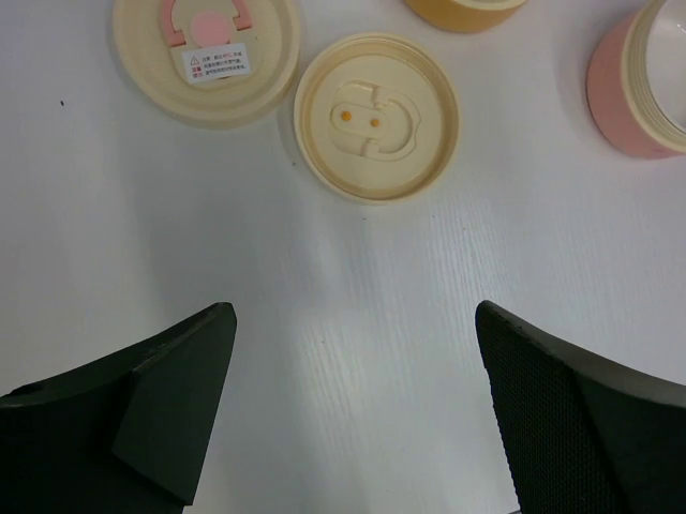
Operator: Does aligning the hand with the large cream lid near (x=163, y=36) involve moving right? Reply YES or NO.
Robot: NO
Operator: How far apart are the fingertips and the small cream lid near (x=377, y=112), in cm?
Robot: 18.9 cm
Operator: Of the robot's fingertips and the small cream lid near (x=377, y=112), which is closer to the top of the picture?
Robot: the small cream lid near (x=377, y=112)
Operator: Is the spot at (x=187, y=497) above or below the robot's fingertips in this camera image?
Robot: below
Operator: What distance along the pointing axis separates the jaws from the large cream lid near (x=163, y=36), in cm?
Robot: 19.1 cm
